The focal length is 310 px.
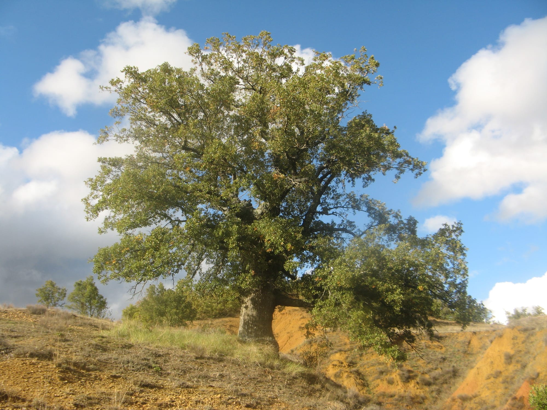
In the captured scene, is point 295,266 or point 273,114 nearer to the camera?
point 295,266

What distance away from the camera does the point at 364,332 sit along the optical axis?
9773 mm

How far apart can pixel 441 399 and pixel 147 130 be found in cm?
2221

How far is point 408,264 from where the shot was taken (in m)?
9.91

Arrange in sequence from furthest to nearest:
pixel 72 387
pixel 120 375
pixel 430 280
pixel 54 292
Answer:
pixel 54 292, pixel 430 280, pixel 120 375, pixel 72 387

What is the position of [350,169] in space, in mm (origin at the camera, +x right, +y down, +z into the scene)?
(3167, -1484, 12945)

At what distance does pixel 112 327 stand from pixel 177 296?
12864 mm

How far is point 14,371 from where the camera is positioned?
247 inches

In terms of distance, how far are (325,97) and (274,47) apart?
15.1 feet

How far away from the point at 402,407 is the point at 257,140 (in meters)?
17.0

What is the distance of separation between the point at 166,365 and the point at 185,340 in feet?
9.23

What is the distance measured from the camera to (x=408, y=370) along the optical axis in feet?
67.3

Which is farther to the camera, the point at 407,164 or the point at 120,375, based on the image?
the point at 407,164

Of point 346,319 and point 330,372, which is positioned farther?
point 330,372

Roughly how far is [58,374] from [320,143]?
36.9 feet

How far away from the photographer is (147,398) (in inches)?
253

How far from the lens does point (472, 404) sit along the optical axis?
17.4 meters

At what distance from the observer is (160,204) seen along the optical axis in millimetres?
11250

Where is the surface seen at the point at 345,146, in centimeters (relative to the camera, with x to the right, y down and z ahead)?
(278, -225, 1212)

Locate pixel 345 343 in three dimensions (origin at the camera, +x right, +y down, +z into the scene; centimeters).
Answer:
(549, 1049, 2380)

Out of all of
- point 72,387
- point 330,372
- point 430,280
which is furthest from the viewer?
point 330,372

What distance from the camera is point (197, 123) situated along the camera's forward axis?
13.7 metres

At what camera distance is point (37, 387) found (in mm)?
5781
